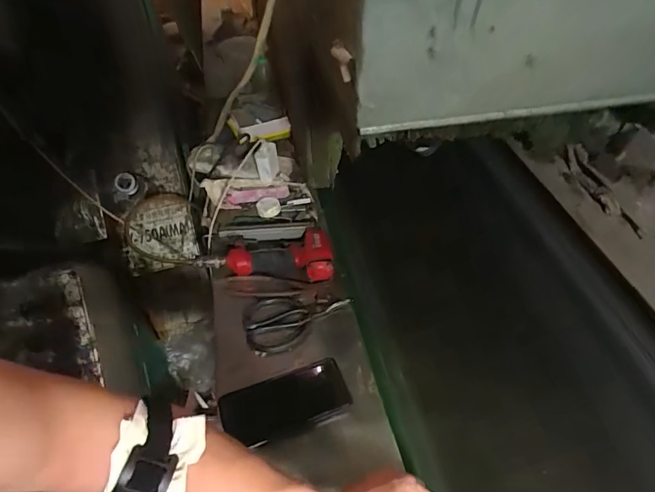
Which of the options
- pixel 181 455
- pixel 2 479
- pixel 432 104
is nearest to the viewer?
pixel 2 479

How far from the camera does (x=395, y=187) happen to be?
3.856ft

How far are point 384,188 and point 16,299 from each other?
84.0 cm

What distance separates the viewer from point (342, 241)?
134.5 centimetres

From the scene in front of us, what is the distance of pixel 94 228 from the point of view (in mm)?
1041

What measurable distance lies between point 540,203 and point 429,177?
28.4cm

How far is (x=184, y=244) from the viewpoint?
45.69 inches

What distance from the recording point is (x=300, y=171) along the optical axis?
40.52 inches

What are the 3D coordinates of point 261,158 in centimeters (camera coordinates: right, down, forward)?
(-15.1, -19.9, 99.5)

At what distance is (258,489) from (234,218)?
0.690 metres

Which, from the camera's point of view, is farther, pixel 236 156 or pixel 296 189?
pixel 236 156

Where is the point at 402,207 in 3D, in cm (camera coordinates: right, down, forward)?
(21.4, -11.0, 123.6)

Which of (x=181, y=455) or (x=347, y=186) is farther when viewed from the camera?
(x=347, y=186)

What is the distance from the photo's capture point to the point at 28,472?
0.919ft

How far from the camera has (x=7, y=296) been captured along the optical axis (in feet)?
2.406

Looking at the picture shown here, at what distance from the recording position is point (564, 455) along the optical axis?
0.588 meters

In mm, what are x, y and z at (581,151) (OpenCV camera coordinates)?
(564, -211, 958)

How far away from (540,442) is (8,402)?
24.37 inches

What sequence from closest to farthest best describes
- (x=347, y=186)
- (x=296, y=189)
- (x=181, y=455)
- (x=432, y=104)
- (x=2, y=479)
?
(x=2, y=479), (x=181, y=455), (x=432, y=104), (x=296, y=189), (x=347, y=186)

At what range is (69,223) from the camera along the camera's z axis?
1.008 meters

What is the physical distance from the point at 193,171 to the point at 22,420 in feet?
3.205

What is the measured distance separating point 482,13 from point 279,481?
1.354ft

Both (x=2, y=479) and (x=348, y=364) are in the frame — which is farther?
(x=348, y=364)
